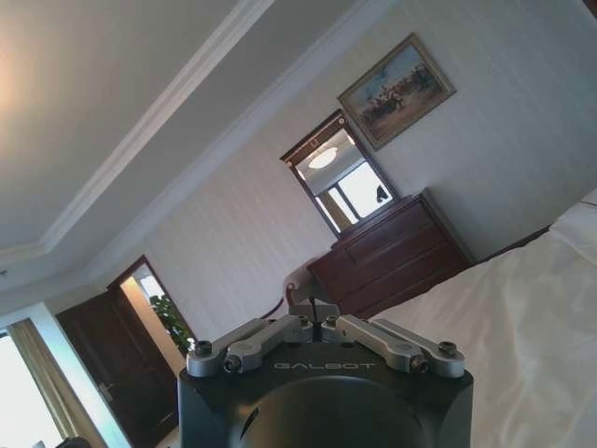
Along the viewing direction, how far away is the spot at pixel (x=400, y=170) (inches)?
About 126.5 in
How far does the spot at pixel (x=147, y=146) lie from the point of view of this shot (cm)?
About 309.5 cm
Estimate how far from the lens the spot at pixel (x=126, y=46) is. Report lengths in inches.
About 86.6 in
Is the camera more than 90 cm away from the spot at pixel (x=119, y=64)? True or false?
True
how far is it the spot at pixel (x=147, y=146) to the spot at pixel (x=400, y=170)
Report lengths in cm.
About 219.1 cm
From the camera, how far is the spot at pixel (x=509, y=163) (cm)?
About 286.6 cm
